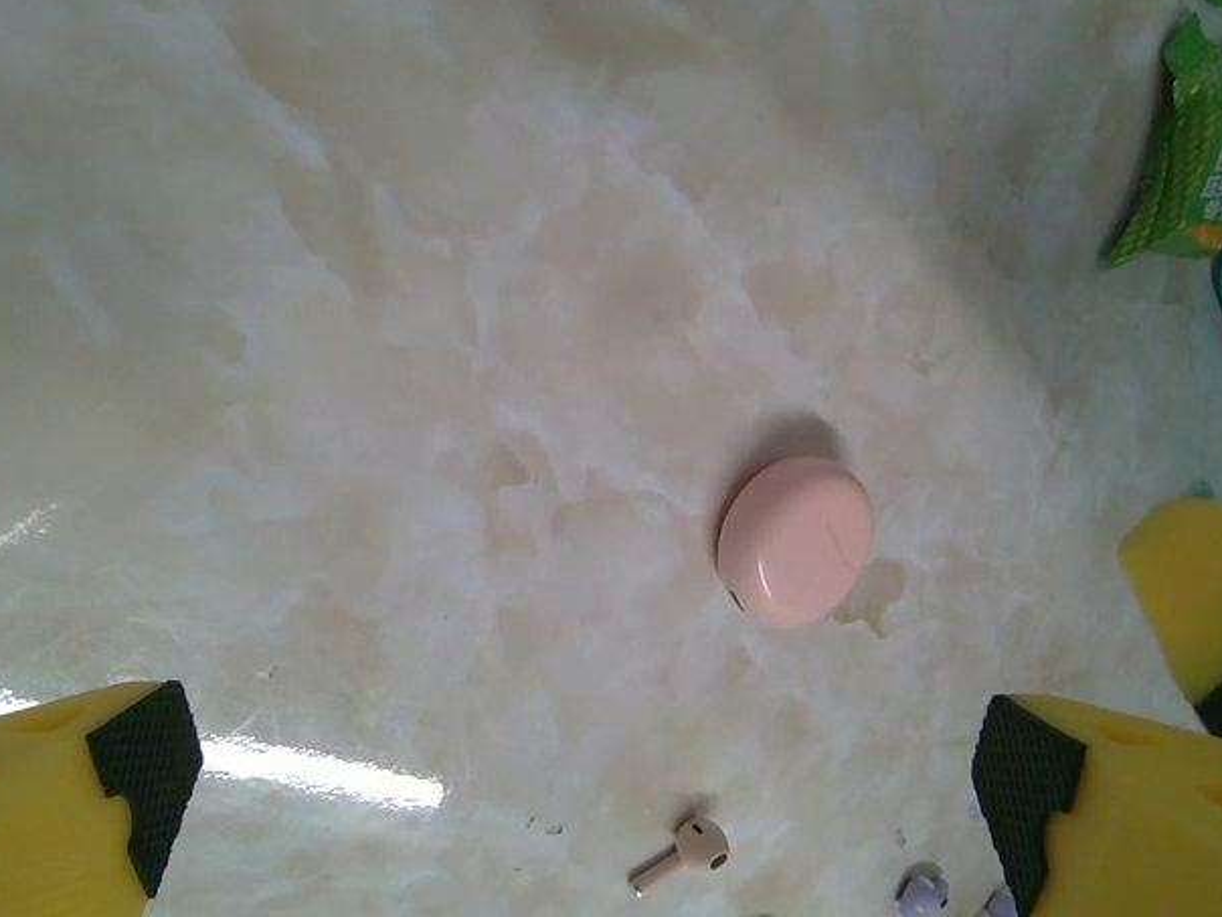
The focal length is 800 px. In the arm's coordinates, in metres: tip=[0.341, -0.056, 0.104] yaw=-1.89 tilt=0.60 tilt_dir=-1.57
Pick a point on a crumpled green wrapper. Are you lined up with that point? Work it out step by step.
Crumpled green wrapper: at (1180, 138)
Where the gripper would land, going straight down: (350, 501)
Offset right in the picture ≈ 0.293 m
Offset up in the picture ≈ 0.084 m
Picture right, in the arm's axes = (cos(yaw), sin(yaw)) = (cos(-1.89), sin(-1.89)) = (-0.314, -0.949)
Picture up, in the arm's axes = (-sin(yaw), cos(yaw)) = (0.949, -0.314)
Move = offset right × picture right + offset up × picture up = 0.293 × (-0.314, -0.949) + 0.084 × (0.949, -0.314) = (-0.012, -0.304) m
New position = tip + move = (0.341, -0.056) + (-0.012, -0.304) = (0.329, -0.360) m
Length of the move = √((-0.012)² + (-0.304)²) = 0.304 m
Lined up (within 0.02 m)? 0.304 ≥ 0.02, so no
